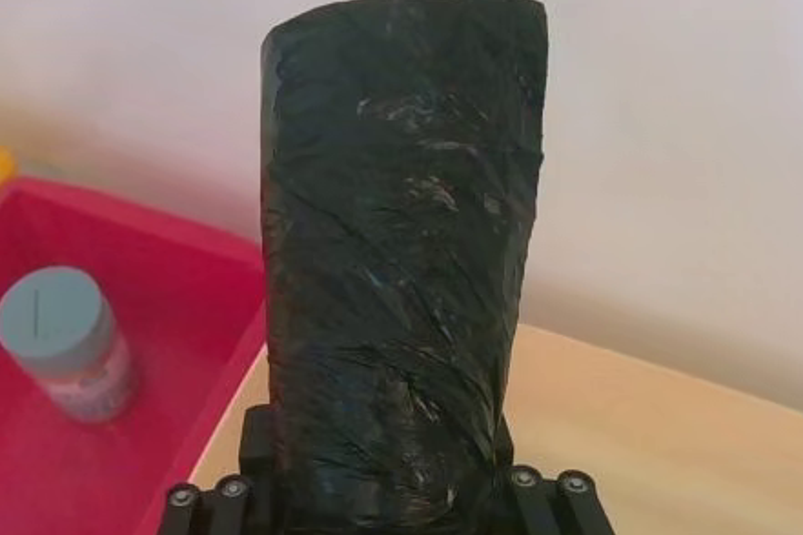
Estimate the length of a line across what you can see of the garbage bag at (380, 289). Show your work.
Real span ≈ 4.7 cm
Opposite edges: (268, 289), (519, 289)
Span in the image = 519 − 268 = 251 px
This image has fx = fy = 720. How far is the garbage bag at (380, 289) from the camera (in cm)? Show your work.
Depth = focal length × real span ÷ span in the image = 720 × 4.7 ÷ 251 = 13.5 cm
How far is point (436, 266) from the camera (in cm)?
12.5
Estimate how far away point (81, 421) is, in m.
0.38
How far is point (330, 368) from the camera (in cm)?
12.9
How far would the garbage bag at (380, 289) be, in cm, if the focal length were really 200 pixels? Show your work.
Depth = focal length × real span ÷ span in the image = 200 × 4.7 ÷ 251 = 3.7 cm
